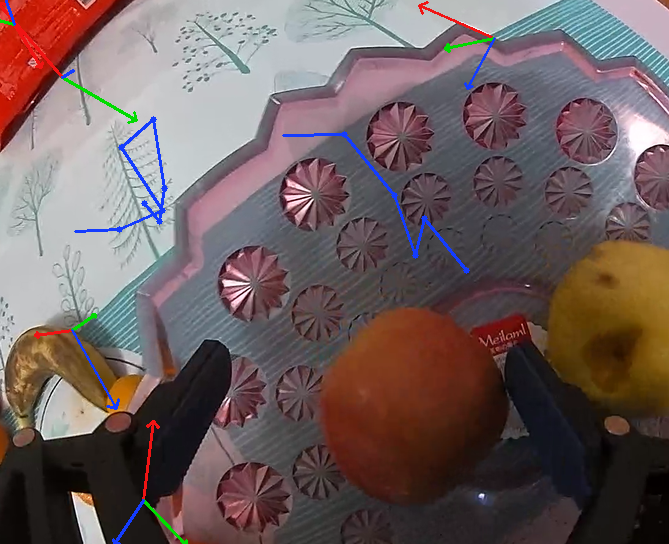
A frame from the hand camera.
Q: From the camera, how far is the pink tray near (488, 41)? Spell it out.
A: twelve centimetres
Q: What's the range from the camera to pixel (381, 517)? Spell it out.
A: thirteen centimetres
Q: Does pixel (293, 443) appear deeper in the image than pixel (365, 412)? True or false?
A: true
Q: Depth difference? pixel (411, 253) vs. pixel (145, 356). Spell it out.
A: four centimetres
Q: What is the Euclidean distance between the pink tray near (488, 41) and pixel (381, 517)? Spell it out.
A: twenty centimetres
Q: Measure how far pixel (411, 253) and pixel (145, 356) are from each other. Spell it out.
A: eleven centimetres
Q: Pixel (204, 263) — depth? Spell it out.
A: thirteen centimetres
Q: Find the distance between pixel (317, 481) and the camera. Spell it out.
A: thirteen centimetres
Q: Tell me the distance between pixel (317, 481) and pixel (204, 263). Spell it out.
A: nine centimetres
